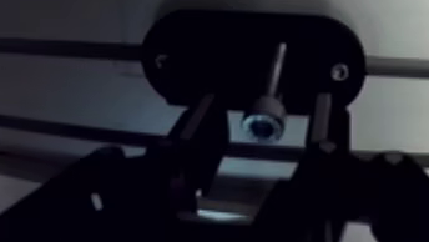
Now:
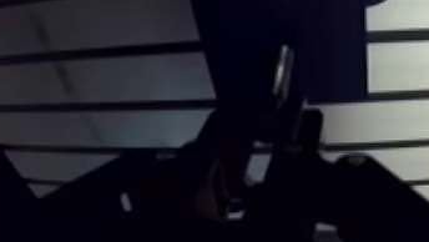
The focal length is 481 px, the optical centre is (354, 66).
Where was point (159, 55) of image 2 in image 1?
out of view
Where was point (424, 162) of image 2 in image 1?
out of view
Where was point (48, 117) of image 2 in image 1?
out of view
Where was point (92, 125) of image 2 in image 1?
out of view
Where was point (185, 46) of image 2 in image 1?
out of view
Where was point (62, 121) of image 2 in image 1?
out of view
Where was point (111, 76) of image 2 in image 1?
out of view
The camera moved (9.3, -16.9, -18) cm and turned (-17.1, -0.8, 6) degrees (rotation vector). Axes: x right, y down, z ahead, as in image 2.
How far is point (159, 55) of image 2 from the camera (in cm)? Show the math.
Match in image 1: out of view, so can't triangulate
Estimated depth ≈ 29.8 cm
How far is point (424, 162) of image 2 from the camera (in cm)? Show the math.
Match in image 1: out of view, so can't triangulate
Estimated depth ≈ 37.3 cm
